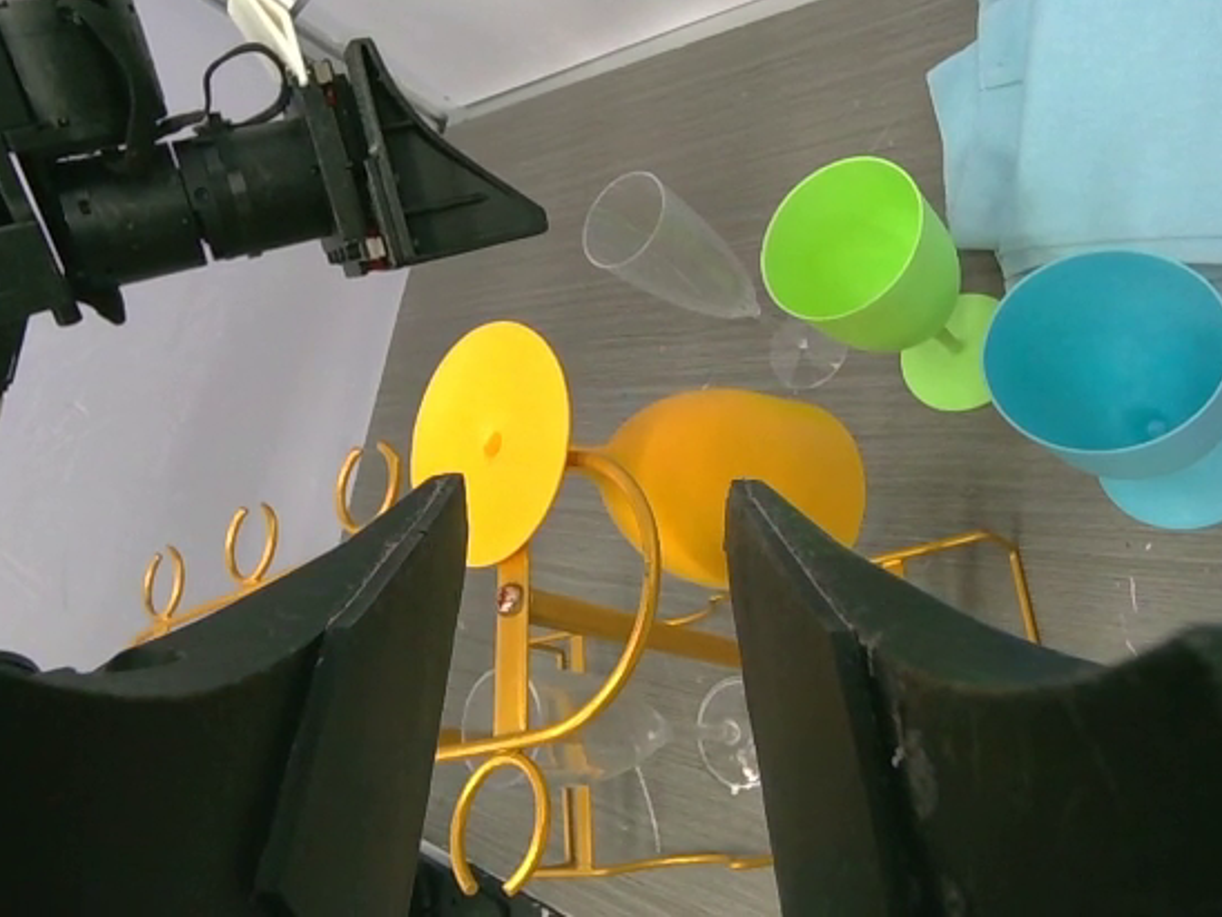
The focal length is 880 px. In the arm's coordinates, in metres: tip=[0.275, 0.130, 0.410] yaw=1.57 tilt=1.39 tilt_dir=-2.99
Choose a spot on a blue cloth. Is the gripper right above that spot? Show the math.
Blue cloth: pixel (1160, 123)
Spot straight below the gripper: (1122, 704)
Offset right in the picture ≈ 0.095 m
Offset up in the picture ≈ 0.269 m
Picture right, in the arm's axes = (cos(yaw), sin(yaw)) = (cos(1.57), sin(1.57)) = (0.001, 1.000)
Picture up, in the arm's axes = (-sin(yaw), cos(yaw)) = (-1.000, 0.001)
Move = offset right × picture right + offset up × picture up = 0.095 × (0.001, 1.000) + 0.269 × (-1.000, 0.001) = (-0.269, 0.095) m
New position = tip + move = (0.275, 0.130) + (-0.269, 0.095) = (0.006, 0.225) m
Length of the move = √((-0.269)² + 0.095²) = 0.285 m
Lined up (within 0.02 m)? 0.285 ≥ 0.02, so no
